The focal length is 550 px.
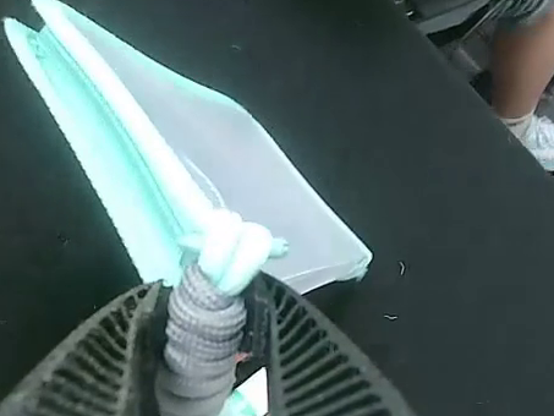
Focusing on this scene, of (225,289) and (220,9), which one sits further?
(220,9)

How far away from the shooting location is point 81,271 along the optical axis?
29.6 cm

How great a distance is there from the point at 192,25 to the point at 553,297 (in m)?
0.318

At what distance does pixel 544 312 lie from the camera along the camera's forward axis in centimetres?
39.9

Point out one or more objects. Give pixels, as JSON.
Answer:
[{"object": "teal pouch", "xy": [226, 165]}]

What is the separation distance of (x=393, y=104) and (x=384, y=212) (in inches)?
3.50

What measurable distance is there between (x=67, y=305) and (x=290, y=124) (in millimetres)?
186

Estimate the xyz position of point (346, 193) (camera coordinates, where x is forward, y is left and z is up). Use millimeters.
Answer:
(377, -47, 9)

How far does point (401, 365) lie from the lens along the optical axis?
0.346m

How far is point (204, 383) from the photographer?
0.405 feet

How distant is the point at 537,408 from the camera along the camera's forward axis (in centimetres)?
36.9

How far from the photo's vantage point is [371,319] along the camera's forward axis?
13.74 inches

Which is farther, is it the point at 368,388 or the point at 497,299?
the point at 497,299

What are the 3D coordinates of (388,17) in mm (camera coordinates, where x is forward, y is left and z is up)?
(450, -88, 150)

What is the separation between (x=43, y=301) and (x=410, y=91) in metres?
0.300

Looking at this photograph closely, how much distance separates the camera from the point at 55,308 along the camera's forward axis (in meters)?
0.285

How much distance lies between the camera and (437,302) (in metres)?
0.371

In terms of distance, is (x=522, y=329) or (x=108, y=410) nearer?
(x=108, y=410)
